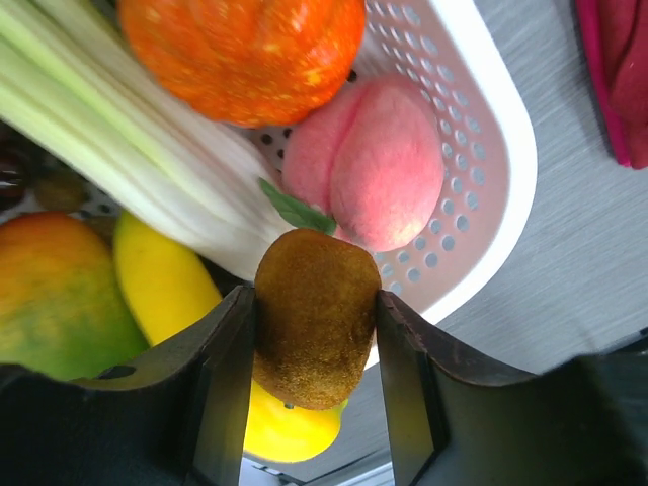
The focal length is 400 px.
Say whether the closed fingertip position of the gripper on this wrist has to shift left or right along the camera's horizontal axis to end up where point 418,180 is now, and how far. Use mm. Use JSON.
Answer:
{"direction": "right", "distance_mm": 40}

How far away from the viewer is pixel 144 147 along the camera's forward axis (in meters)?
0.148

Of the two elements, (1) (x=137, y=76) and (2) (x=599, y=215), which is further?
(2) (x=599, y=215)

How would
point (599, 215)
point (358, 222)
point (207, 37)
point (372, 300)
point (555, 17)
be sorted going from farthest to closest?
point (599, 215)
point (555, 17)
point (358, 222)
point (372, 300)
point (207, 37)

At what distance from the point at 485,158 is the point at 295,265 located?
0.272 feet

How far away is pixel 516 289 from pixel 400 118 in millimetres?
218

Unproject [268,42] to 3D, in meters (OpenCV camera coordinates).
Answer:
(-0.017, -0.060, 0.117)

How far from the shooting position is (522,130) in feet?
0.429

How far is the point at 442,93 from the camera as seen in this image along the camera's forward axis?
5.85 inches

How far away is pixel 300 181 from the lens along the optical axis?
0.167 metres

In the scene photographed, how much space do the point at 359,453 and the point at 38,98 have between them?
462 millimetres

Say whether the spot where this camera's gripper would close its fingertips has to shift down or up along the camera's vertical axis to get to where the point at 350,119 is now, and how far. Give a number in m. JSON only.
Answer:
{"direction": "up", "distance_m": 0.067}

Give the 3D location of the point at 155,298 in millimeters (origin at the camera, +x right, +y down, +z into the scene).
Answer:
(-71, 22, 167)

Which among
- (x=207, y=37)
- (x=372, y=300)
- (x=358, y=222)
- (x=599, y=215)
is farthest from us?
(x=599, y=215)

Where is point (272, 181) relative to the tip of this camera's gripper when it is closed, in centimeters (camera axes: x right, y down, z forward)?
(-2.1, -4.8, 3.7)

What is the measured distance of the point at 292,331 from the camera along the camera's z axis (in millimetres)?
131

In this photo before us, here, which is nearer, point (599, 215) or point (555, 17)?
point (555, 17)

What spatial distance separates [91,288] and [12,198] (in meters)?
0.049

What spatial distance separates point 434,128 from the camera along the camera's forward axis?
0.510 feet

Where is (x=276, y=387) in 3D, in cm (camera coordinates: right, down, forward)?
(-1.7, 4.9, 13.8)

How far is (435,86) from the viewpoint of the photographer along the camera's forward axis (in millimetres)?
148

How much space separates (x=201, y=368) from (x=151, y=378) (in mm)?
14

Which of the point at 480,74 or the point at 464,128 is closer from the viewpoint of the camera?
the point at 480,74

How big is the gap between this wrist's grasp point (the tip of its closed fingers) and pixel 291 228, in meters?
0.055

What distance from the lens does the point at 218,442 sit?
8.8 cm

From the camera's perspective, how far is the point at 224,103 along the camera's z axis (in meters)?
0.145

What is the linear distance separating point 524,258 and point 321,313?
0.716 ft
